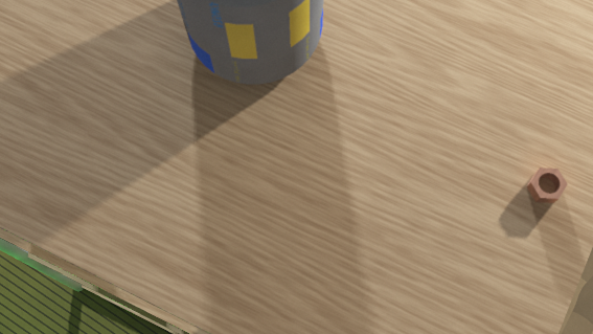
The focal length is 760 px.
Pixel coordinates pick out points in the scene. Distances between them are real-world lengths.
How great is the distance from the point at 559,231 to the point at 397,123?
3.92 inches

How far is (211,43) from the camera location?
37.5 centimetres

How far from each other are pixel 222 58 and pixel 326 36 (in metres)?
0.068

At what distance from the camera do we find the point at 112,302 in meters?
0.977

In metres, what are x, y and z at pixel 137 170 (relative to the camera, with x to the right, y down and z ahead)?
(-0.084, 0.002, 0.402)

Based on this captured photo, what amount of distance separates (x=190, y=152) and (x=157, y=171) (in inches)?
0.79

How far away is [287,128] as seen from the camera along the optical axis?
1.339 feet

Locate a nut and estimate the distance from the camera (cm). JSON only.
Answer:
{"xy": [551, 176], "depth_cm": 39.3}

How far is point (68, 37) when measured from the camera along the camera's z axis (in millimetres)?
426

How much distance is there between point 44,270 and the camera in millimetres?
854

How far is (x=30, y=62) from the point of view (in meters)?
0.422

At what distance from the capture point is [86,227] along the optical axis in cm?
39.2

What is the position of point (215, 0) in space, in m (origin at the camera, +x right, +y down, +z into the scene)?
(-0.035, -0.072, 0.333)

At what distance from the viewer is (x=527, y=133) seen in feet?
1.331
